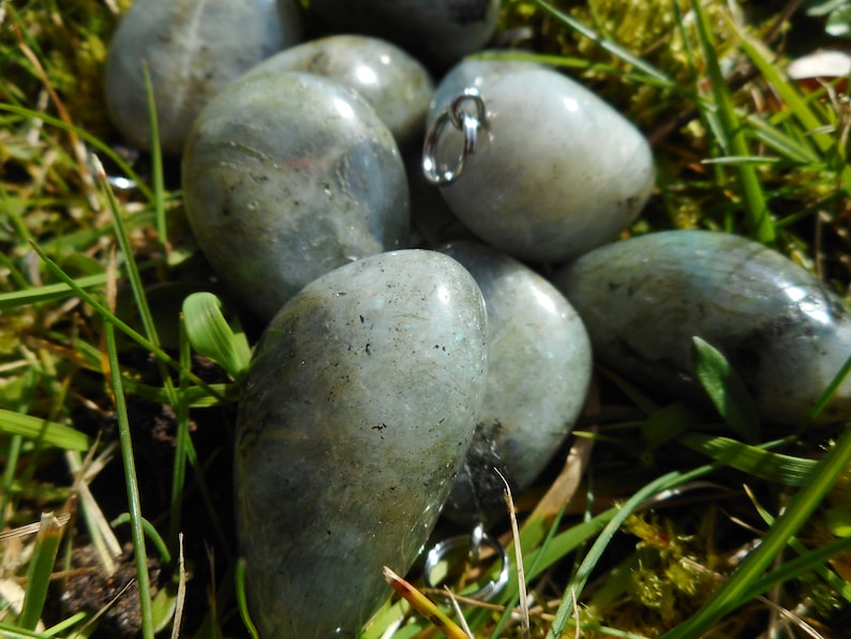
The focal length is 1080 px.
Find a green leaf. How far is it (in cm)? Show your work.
Pixel: (751, 459)
Edges: (680, 437), (808, 475)
Apparent size = sqrt((808 - 680)^2 + (475 - 437)^2) = 134 px
Physical size: about 1.0 cm
Depth = focal length * physical size / apparent size = 1080 * 1.0 / 134 = 8.1 cm
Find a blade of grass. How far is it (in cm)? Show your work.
Pixel: (181, 437)
Edges: (175, 538), (181, 317)
Apparent size = sqrt((181 - 175)^2 + (538 - 317)^2) = 221 px
Physical size: about 1.7 cm
Depth = focal length * physical size / apparent size = 1080 * 1.7 / 221 = 8.3 cm
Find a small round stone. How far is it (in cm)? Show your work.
Pixel: (520, 381)
Edges: (501, 511), (531, 269)
Apparent size = sqrt((531 - 501)^2 + (511 - 269)^2) = 244 px
Physical size: about 2.0 cm
Depth = focal length * physical size / apparent size = 1080 * 2.0 / 244 = 8.9 cm
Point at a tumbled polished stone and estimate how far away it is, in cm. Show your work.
Pixel: (354, 436)
Edges: (283, 636), (418, 250)
Apparent size = sqrt((418 - 283)^2 + (636 - 250)^2) = 409 px
Physical size: about 3.0 cm
Depth = focal length * physical size / apparent size = 1080 * 3.0 / 409 = 7.9 cm
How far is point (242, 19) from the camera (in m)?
0.106
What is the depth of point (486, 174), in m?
0.094
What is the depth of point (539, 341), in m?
0.089
